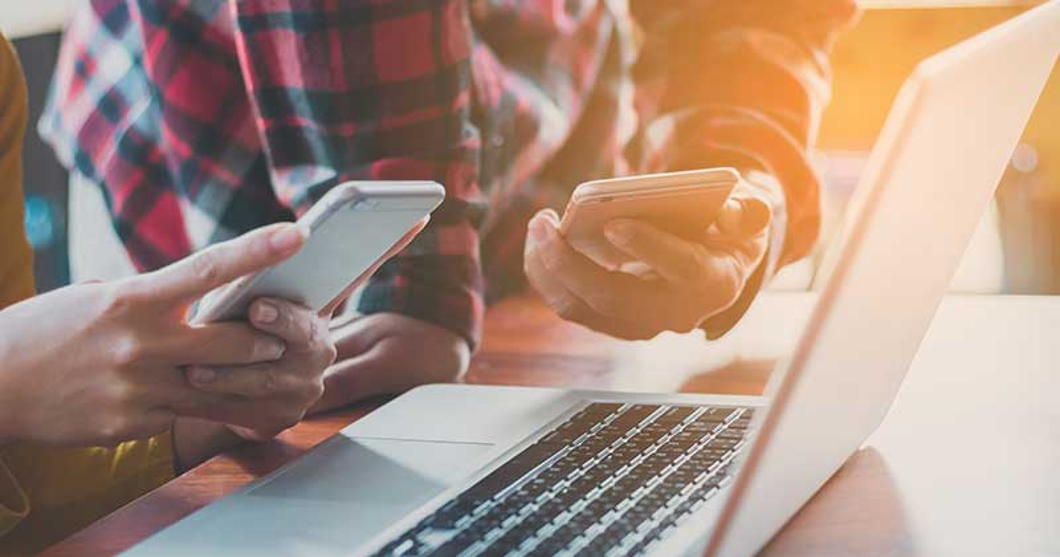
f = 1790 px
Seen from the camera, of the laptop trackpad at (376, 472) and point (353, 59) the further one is point (353, 59).
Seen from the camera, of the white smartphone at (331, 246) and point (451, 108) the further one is point (451, 108).
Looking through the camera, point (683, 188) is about 83.9 cm away.
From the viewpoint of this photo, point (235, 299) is 75.4 cm away.
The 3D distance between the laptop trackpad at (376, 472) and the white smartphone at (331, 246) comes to 10.1 cm.
